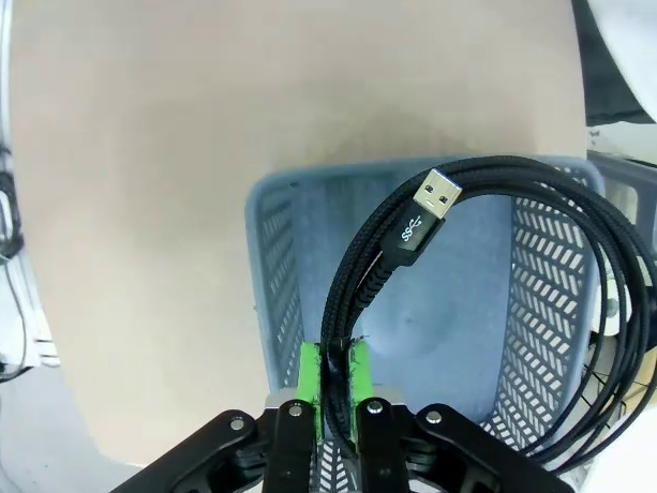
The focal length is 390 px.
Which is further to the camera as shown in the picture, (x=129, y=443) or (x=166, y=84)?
(x=129, y=443)

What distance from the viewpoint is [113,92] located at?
0.304 m

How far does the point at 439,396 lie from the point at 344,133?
281mm

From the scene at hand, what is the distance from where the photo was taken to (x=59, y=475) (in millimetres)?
1524

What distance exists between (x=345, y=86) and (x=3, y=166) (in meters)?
0.522

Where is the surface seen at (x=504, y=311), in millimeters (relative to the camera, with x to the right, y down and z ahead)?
(174, 63, 353)

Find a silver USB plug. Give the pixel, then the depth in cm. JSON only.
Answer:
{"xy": [438, 192], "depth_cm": 11.6}

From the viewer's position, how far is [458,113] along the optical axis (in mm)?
311

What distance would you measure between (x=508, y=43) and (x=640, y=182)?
3.102 feet

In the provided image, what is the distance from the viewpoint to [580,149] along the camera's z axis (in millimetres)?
316

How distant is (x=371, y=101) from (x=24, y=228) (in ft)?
1.263

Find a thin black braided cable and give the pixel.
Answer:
(358, 303)

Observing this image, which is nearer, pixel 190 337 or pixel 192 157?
pixel 192 157

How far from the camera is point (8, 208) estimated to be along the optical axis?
43.6 cm

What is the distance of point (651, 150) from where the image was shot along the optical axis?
1005 mm

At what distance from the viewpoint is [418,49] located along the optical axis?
29.8 cm

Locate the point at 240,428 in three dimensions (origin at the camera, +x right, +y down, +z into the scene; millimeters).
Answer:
(-23, 48, 93)

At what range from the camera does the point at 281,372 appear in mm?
242

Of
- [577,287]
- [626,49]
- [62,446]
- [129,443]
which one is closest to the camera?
[577,287]
